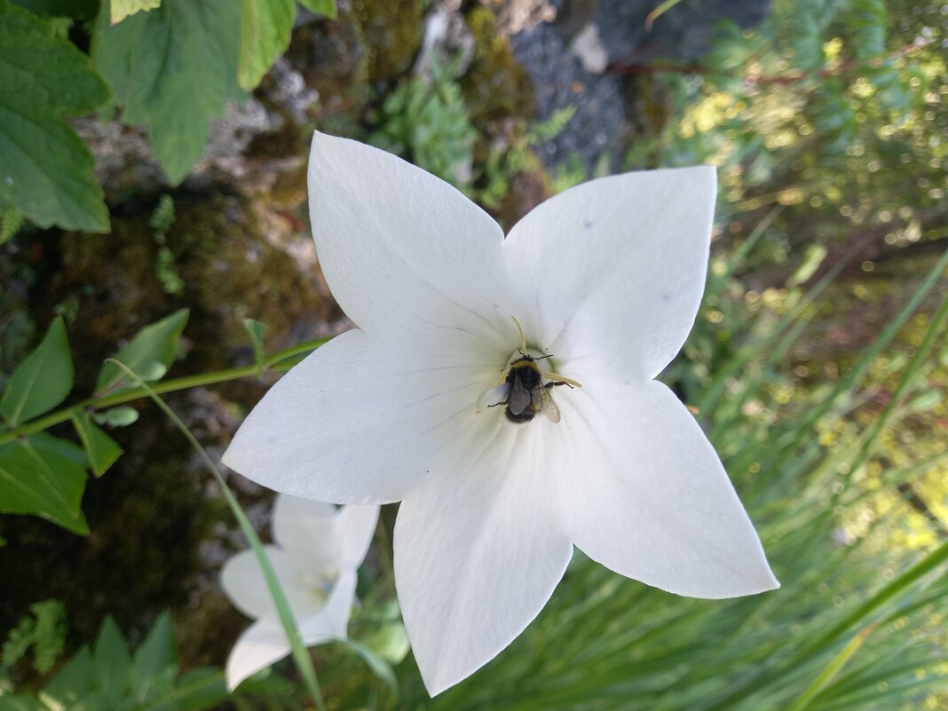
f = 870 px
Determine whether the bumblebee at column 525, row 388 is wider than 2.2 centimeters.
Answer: no
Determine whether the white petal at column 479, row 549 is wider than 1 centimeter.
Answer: yes
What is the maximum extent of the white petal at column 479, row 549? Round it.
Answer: 4 centimeters
